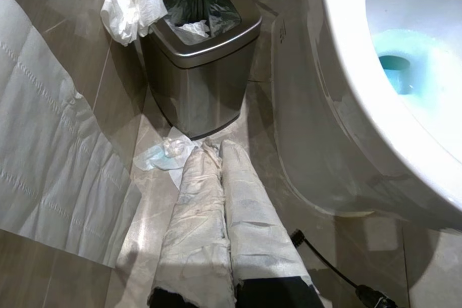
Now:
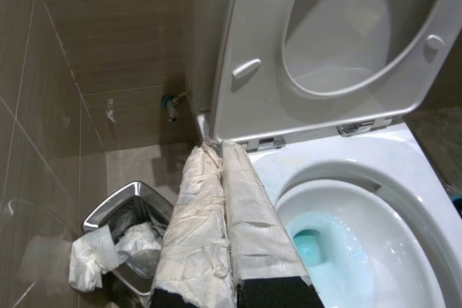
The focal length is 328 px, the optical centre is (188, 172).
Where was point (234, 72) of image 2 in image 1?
out of view
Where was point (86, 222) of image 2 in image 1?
out of view
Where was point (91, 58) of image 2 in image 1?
out of view
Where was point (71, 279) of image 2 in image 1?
[103, 12]
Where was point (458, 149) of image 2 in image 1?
out of view
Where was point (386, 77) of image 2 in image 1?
out of view
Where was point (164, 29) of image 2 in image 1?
out of view
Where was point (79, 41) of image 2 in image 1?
out of view
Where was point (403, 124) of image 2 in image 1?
out of view
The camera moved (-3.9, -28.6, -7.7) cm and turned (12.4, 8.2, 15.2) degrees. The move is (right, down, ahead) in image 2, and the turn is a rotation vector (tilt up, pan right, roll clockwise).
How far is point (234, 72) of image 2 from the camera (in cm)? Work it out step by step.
Match in image 1: out of view, so can't triangulate
Estimated depth ~ 50.2 cm
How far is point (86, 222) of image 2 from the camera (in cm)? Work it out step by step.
Match in image 1: out of view, so can't triangulate
Estimated depth ~ 70.1 cm
